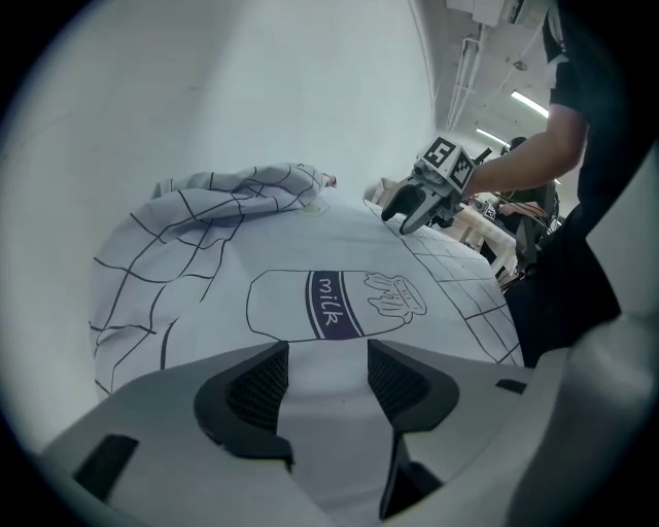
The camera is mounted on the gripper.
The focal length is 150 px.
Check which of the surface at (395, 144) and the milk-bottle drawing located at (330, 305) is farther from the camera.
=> The surface at (395, 144).
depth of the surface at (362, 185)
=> 0.926 m.
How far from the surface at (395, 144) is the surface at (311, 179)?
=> 1.202 m.
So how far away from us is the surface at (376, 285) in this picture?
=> 0.187 m.
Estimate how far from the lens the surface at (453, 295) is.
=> 0.193 m.
